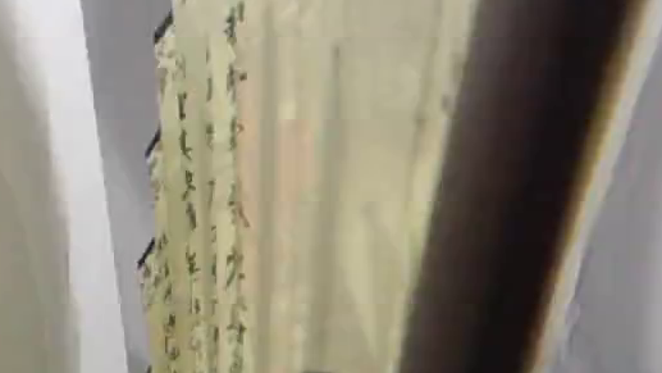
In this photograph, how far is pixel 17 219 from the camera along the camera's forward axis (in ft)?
1.242

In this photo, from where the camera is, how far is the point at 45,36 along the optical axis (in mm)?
396

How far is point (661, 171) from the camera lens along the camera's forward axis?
1.568 meters

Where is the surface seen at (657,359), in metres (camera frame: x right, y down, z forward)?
(0.530, 0.281, 1.895)

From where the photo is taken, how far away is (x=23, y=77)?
374mm

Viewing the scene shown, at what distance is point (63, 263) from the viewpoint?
0.444m

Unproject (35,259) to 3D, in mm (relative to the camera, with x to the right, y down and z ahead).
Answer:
(-99, 25, 402)

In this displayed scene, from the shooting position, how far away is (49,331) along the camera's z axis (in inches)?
17.05

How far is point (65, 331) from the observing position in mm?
461

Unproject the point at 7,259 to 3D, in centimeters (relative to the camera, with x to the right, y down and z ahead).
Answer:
(-10.1, 2.3, 37.3)

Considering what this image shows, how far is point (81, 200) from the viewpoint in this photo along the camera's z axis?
18.22 inches

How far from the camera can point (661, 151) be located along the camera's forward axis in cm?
154.6
